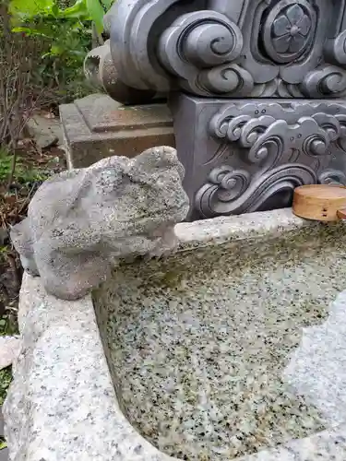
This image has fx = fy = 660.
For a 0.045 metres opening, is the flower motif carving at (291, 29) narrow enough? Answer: No
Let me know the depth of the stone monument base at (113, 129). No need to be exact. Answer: About 1.3 metres
